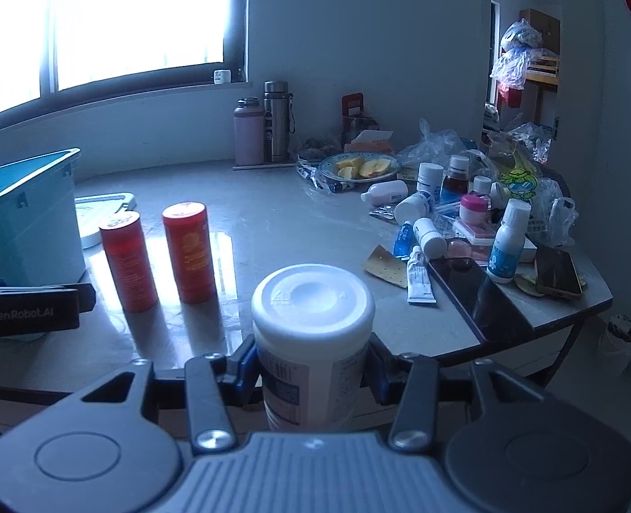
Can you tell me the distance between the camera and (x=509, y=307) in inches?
14.08

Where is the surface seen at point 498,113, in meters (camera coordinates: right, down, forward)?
(2.369, -1.862, 3.627)

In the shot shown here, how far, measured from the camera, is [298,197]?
676 millimetres

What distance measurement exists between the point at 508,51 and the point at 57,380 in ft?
15.021

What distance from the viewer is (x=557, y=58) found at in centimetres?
252.4

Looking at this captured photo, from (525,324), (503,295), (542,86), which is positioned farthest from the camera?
(542,86)

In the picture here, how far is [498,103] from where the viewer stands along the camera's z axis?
350.1 centimetres

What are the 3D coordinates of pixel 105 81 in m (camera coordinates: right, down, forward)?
(-0.713, -0.597, 0.870)

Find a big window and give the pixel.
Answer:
[91,17]

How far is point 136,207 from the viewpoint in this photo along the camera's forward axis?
639mm

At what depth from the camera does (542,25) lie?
2.837m

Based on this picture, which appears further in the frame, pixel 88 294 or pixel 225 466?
pixel 88 294

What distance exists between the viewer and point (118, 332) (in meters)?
0.314

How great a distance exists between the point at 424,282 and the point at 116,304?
383 millimetres

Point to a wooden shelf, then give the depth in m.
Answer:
[538, 67], 2.773 m

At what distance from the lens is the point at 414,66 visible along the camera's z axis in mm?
929

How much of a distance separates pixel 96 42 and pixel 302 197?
38.20 inches

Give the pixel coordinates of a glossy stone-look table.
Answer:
(281,229)

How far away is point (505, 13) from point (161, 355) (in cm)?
490.3

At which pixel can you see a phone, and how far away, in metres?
(559, 272), 0.421 metres
